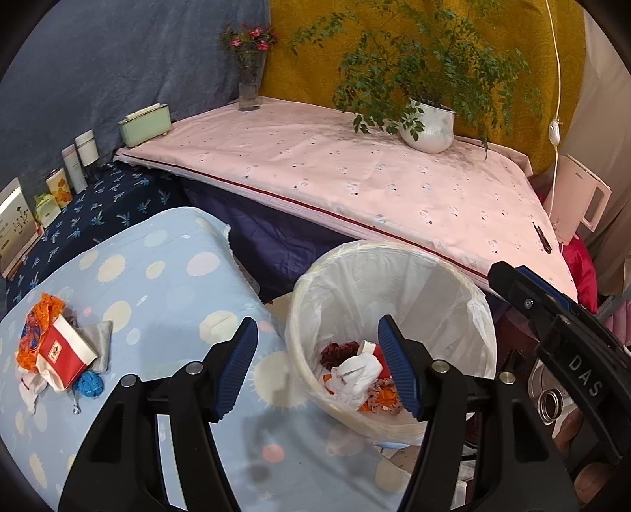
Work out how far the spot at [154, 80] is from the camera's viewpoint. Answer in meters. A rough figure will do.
0.61m
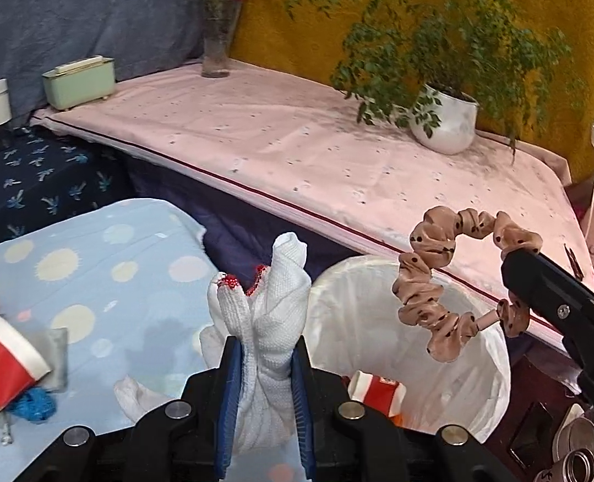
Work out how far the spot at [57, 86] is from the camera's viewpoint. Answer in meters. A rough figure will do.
0.64m
